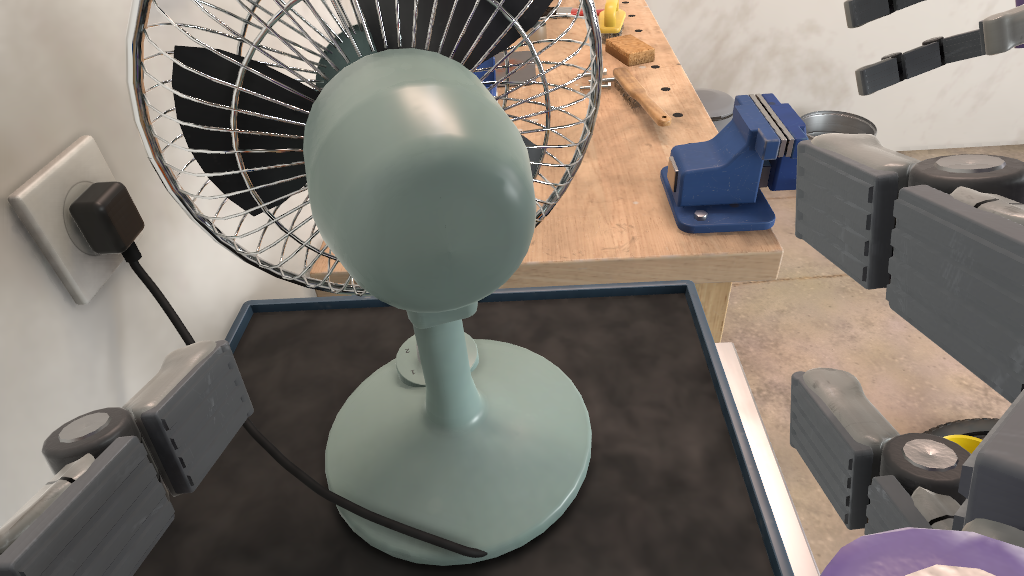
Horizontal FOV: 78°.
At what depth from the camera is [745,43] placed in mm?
2451

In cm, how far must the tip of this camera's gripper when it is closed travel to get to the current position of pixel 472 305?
20.5

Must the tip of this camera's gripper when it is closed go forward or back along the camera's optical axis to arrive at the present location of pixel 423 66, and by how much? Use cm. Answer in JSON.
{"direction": "forward", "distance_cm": 13.3}

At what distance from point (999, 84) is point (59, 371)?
3227 mm

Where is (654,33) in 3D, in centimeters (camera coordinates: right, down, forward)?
(33.5, -59.8, 148.4)

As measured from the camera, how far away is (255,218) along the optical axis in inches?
27.31

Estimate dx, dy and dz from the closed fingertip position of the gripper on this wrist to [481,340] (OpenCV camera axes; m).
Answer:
(-0.027, 0.036, 0.430)

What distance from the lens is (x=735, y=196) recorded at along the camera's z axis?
859 millimetres

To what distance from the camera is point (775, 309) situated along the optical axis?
2008 millimetres

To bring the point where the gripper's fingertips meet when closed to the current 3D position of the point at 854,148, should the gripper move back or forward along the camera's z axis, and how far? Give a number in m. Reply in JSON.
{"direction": "back", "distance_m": 0.035}

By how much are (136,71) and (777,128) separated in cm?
71.6

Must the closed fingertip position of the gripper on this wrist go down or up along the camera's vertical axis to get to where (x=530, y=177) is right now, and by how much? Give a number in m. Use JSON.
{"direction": "up", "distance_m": 0.060}

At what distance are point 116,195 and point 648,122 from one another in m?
0.894

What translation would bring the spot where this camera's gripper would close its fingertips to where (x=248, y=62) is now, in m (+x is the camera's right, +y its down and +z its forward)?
(-0.122, -0.118, 0.148)

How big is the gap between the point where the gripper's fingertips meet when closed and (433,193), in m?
0.111

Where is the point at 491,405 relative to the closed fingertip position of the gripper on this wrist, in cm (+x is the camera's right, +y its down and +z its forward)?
(-1.5, 7.8, 34.0)

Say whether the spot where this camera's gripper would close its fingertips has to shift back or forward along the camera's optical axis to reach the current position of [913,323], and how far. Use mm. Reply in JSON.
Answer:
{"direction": "back", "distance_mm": 52}

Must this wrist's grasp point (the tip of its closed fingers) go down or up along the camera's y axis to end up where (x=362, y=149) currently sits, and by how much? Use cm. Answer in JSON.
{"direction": "up", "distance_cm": 6.7}

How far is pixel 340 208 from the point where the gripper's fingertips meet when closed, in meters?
0.130

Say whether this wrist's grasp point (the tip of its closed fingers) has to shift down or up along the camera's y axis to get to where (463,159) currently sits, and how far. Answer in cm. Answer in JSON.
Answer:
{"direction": "up", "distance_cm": 6.2}
